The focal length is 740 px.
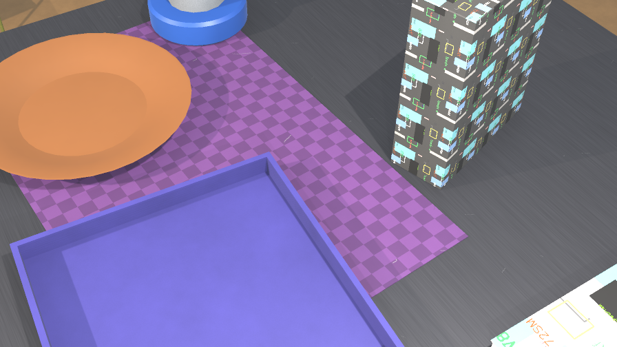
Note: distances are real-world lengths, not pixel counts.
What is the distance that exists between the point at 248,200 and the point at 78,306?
19.5 centimetres

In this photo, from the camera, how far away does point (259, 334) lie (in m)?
0.65

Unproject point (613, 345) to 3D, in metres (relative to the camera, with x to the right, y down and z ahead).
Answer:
(0.261, 0.147, 0.636)

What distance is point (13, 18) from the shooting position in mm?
2414

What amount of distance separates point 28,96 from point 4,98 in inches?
1.05

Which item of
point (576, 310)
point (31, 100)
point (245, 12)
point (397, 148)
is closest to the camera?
point (576, 310)

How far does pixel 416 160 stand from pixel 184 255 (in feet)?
0.85

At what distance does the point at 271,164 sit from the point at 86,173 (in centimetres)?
18.9

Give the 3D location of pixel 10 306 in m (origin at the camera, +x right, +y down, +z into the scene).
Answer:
(-0.270, 0.121, 0.673)

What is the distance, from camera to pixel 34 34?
0.95m

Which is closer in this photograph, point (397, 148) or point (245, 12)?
point (397, 148)

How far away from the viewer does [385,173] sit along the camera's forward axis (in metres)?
0.79

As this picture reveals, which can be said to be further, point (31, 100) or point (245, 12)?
point (245, 12)

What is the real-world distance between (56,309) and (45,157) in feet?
0.64

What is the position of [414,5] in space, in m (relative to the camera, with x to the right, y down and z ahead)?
(0.094, -0.149, 0.660)

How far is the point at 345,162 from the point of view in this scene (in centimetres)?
80.3

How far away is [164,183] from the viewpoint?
0.78 meters

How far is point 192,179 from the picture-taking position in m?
0.75

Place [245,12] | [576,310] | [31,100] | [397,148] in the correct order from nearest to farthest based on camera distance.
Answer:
[576,310] → [397,148] → [31,100] → [245,12]

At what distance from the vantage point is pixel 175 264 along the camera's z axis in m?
0.70

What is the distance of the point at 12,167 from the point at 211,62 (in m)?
0.28

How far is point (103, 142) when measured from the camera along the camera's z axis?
814mm
